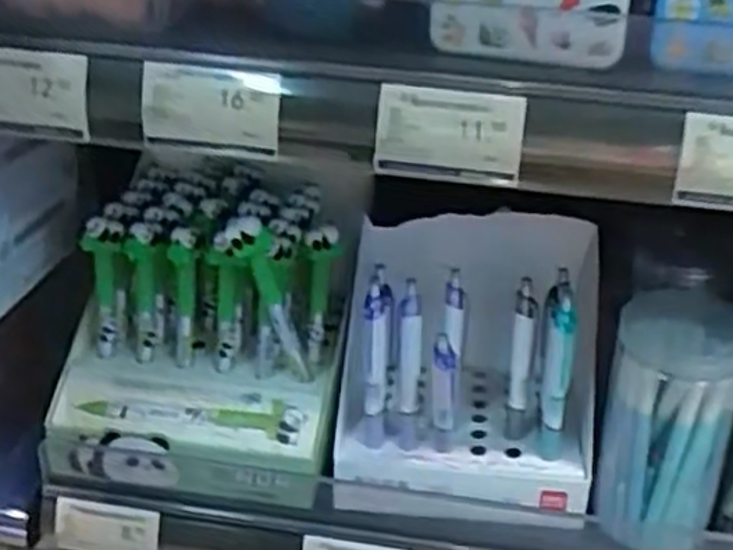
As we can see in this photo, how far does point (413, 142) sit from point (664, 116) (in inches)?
4.37

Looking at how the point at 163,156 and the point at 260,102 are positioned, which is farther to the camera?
the point at 163,156

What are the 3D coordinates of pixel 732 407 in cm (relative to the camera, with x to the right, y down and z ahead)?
(20.0, 7.2, 48.0)

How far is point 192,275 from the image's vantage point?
54.9cm

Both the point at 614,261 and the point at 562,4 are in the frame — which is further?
the point at 614,261

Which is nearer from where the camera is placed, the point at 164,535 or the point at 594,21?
the point at 594,21

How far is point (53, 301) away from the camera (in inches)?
31.60

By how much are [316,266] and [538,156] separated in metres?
0.185

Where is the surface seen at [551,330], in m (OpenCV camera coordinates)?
(0.103, 0.031, 0.495)

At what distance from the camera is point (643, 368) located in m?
0.470

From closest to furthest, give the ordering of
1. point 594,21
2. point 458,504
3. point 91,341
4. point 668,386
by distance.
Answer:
1. point 594,21
2. point 668,386
3. point 458,504
4. point 91,341

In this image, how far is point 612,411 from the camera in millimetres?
500

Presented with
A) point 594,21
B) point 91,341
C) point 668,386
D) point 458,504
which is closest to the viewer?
point 594,21

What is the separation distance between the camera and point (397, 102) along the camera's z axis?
0.404 metres

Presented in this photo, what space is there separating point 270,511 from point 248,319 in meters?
0.125

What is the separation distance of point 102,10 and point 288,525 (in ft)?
1.001

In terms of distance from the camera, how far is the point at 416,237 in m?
0.600

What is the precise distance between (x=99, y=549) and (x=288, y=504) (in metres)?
0.125

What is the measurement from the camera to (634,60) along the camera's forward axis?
1.284 feet

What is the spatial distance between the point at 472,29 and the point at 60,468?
0.363 meters

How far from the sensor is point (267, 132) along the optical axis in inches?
16.44

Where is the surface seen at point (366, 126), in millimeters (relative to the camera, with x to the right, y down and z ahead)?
(0, -67, 406)

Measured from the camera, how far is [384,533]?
532 mm
